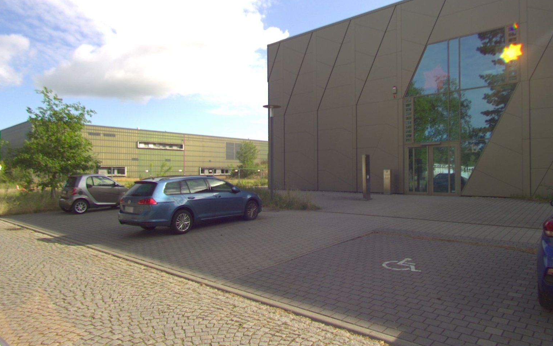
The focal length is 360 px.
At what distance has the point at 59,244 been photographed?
8559mm

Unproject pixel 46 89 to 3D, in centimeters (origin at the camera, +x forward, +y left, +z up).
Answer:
(1772, 1112, 393)

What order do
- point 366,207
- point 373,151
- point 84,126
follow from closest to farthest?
point 366,207, point 84,126, point 373,151

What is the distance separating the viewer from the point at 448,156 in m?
17.2

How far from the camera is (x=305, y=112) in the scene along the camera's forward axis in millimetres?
22883

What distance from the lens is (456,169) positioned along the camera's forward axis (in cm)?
1681

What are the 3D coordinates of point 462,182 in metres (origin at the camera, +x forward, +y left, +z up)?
(16.71, -8.73, -0.45)

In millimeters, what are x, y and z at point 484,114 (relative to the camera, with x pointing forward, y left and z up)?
(38458, -22586, 6174)

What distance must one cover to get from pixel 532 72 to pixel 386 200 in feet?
26.3

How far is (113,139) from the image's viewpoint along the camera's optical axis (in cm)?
7082

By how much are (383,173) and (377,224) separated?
916 cm

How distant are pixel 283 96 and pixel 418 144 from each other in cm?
976

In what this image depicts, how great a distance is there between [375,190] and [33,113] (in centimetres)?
1737

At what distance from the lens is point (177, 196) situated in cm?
931

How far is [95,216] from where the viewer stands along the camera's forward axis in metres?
13.7

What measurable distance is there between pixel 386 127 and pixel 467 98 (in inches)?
1048

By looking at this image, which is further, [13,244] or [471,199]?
[471,199]

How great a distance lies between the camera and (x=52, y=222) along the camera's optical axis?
1255 cm

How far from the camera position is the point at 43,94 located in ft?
57.1

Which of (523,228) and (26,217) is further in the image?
(26,217)

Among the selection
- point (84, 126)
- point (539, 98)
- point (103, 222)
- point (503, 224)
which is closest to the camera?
point (503, 224)

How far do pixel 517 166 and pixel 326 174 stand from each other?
9.82 metres

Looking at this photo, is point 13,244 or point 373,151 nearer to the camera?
point 13,244
